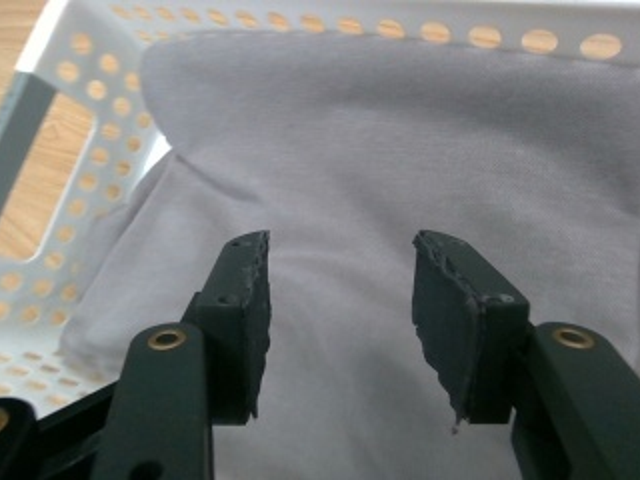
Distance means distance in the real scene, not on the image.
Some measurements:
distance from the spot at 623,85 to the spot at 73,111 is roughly 30.0 cm
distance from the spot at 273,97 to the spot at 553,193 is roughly 10.5 cm
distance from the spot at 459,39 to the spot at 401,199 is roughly 5.5 cm
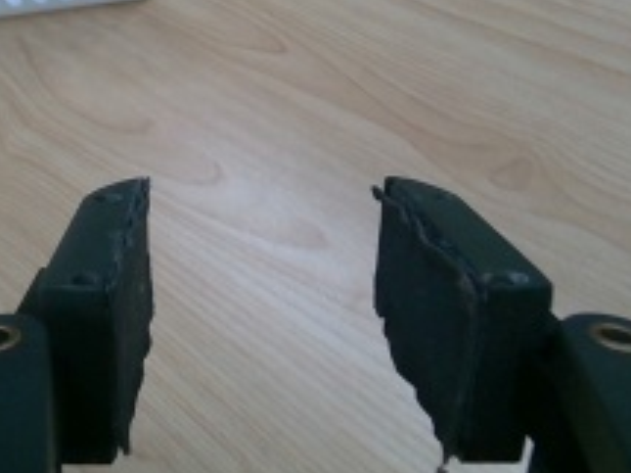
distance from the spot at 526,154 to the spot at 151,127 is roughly 14.6 cm
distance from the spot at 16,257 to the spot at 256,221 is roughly 10.0 cm
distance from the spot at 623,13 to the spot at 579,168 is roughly 7.2 cm
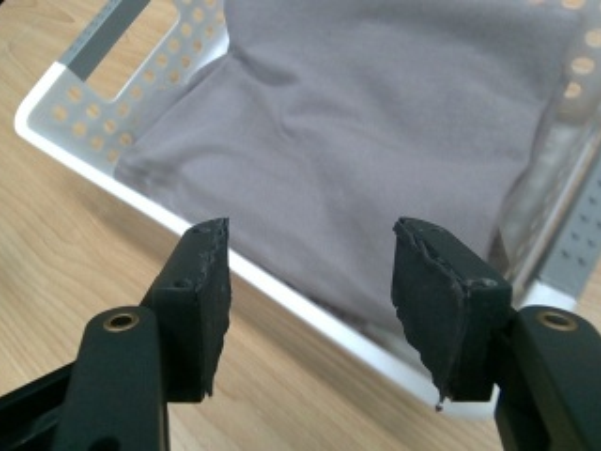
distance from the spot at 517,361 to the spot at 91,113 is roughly 25.9 cm
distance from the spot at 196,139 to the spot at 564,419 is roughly 22.3 cm
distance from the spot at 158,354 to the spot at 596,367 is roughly 6.2 cm
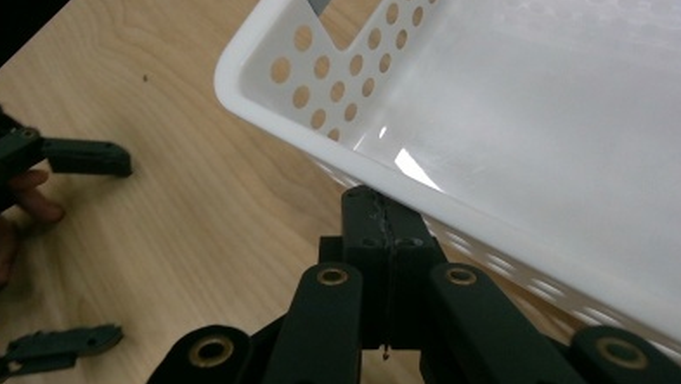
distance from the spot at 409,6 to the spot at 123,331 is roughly 21.1 cm
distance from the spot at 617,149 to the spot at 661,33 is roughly 5.5 cm
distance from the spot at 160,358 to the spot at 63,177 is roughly 15.2 cm
